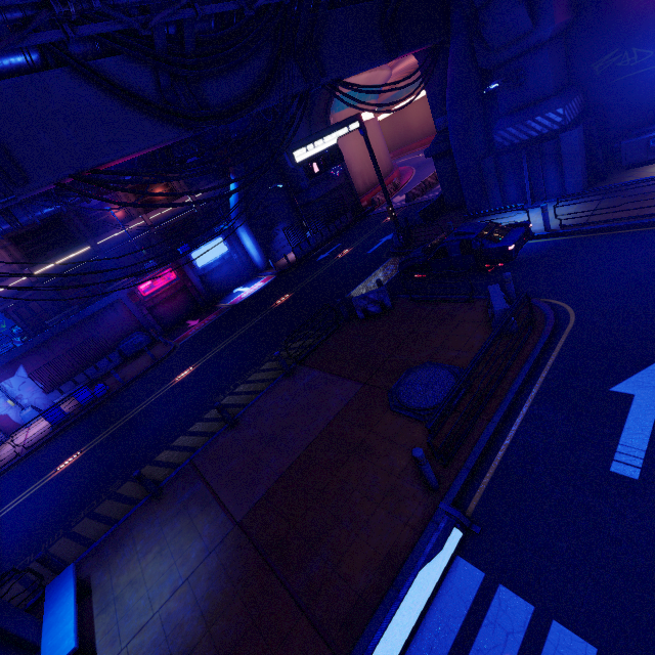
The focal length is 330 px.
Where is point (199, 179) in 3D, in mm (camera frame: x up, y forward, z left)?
(15537, 34406, 13494)

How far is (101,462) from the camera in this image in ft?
45.3

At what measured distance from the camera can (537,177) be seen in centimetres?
1516

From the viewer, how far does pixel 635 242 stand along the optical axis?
10.4 metres

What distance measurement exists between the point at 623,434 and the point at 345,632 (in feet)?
19.4

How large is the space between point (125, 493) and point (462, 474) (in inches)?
433

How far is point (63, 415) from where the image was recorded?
19.7 m

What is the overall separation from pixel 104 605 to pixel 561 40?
2462cm

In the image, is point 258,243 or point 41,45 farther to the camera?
point 258,243

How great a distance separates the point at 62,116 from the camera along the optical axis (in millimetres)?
7578

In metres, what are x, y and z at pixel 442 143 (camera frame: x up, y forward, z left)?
(10.72, 19.11, -6.72)

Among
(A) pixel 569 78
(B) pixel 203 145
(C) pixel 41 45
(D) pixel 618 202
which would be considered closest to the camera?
(C) pixel 41 45

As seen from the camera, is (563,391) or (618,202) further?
(618,202)

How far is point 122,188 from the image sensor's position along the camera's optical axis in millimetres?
8656

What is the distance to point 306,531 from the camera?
6.87 metres

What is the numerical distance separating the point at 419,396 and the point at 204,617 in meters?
6.47

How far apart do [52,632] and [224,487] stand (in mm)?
4034

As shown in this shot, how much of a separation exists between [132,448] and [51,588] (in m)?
6.27

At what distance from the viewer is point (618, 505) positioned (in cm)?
514

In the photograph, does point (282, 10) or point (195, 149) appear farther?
point (195, 149)

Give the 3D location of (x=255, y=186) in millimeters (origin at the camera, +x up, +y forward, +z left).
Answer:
(12817, 29828, 6572)

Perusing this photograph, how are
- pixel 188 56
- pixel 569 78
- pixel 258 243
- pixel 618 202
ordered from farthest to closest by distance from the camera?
1. pixel 258 243
2. pixel 569 78
3. pixel 618 202
4. pixel 188 56

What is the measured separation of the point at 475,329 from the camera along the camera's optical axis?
9984 mm
